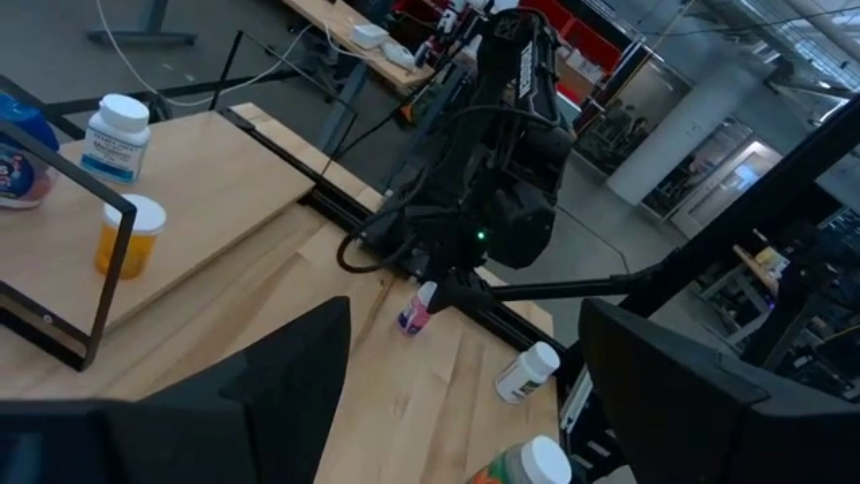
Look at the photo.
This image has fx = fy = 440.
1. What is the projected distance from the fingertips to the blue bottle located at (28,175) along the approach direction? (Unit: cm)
26.0
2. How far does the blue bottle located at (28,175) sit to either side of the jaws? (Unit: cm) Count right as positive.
-34.8
